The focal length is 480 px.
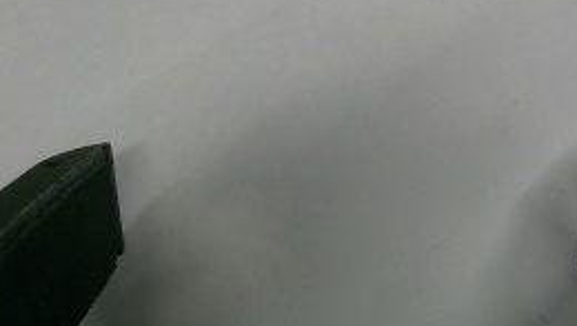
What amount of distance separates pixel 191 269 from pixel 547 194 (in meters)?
0.088

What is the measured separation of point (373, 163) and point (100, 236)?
65 mm

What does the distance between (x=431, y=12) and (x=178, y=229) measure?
0.093 m

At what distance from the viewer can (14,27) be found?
14.4 cm

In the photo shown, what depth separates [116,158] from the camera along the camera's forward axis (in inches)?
4.97

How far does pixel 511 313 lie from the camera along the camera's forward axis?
0.351 ft

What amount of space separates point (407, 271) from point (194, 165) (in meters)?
0.058

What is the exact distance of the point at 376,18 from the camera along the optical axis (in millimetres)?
138

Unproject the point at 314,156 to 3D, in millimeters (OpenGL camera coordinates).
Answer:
(7, 2, -122)

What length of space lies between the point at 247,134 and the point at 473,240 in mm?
61

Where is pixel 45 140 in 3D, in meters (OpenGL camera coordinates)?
(-0.064, 0.006, -0.130)

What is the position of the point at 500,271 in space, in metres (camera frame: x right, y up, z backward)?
(0.049, -0.025, -0.112)

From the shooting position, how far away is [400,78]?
130 millimetres

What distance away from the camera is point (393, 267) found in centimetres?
11.2

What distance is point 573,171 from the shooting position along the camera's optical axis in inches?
4.66

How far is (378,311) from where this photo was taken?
109 millimetres

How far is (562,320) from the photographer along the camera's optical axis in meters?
0.107

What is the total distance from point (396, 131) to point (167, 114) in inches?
2.39
